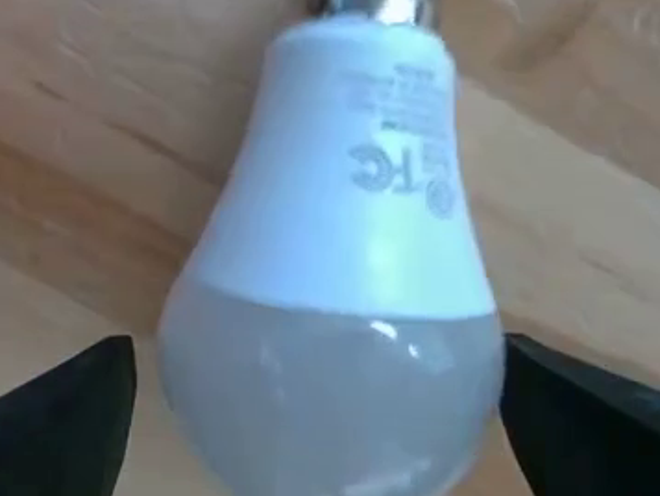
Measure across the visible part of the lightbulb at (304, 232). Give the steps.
Actual span ≈ 4.5 cm
Edges: (193, 252), (467, 205)
Span in pixels = √((467 - 193)² + (252 - 205)²) = 278 px
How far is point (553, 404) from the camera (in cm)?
8.7
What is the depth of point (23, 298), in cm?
14.6
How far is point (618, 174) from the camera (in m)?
0.121
